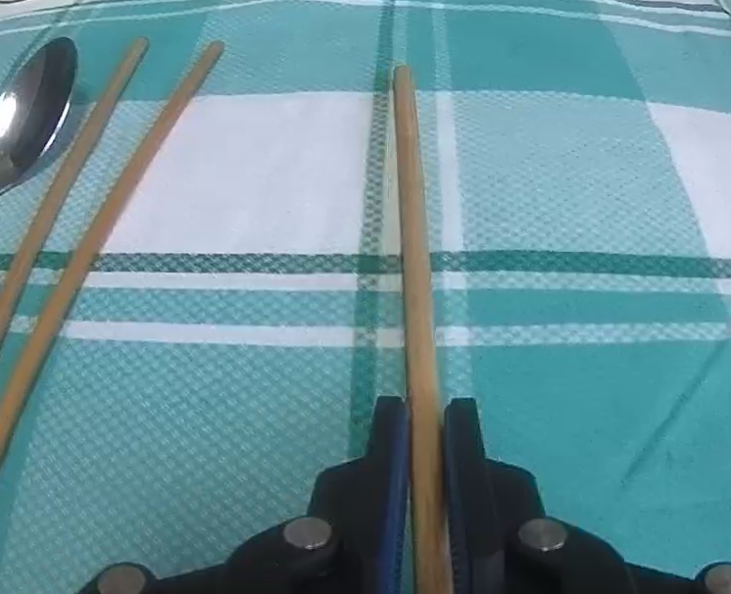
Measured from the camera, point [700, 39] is 23.1 cm away.
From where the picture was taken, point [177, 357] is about 14.2 cm away.
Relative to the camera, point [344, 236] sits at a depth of 16.4 cm.
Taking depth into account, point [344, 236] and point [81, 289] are 7.6 cm apart.
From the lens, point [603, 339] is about 14.1 cm away.
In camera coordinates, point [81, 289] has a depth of 15.6 cm.
